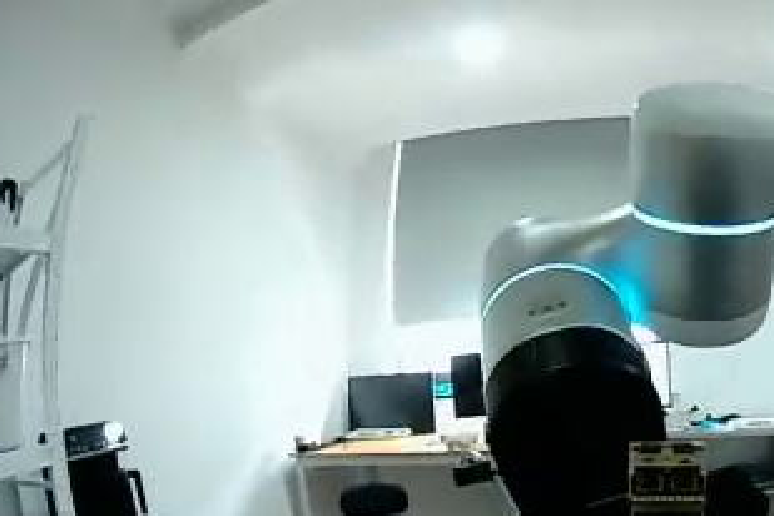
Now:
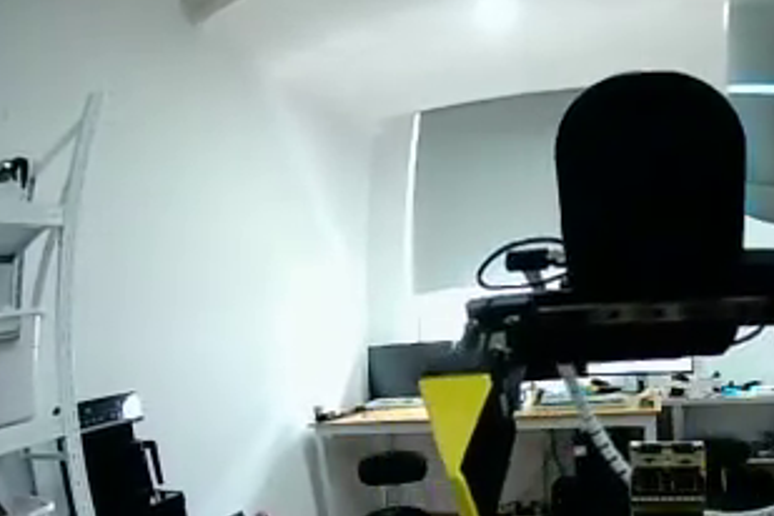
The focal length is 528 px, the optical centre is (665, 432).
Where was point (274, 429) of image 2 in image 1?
[255, 459]
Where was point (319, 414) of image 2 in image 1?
[300, 445]
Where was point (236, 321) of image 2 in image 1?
[219, 350]
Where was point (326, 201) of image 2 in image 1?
[309, 230]
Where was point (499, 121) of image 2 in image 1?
[481, 152]
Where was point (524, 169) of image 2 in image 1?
[505, 200]
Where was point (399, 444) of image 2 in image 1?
[380, 477]
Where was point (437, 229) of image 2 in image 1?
[418, 259]
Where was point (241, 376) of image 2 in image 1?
[224, 406]
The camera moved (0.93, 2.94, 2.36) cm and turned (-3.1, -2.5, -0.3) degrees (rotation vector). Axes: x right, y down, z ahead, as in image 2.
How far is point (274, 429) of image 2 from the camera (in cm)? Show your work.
Match in image 1: (255, 459)
Lens distortion: too large to triangulate
Depth by eye ≈ 199.1 cm
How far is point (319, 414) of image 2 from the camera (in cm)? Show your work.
Match in image 1: (300, 445)
Lens distortion: too large to triangulate
Depth by eye ≈ 231.6 cm
